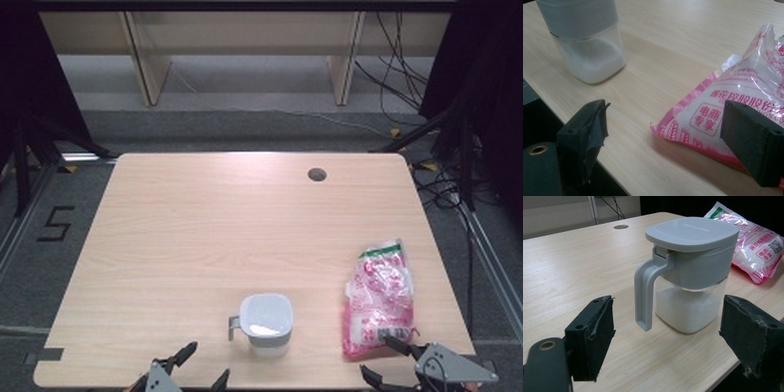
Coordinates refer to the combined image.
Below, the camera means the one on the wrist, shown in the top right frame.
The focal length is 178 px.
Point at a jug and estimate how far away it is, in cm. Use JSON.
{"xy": [585, 37], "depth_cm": 19.0}
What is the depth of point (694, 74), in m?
0.244
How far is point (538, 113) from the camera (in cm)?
34.2
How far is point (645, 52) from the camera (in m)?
0.287
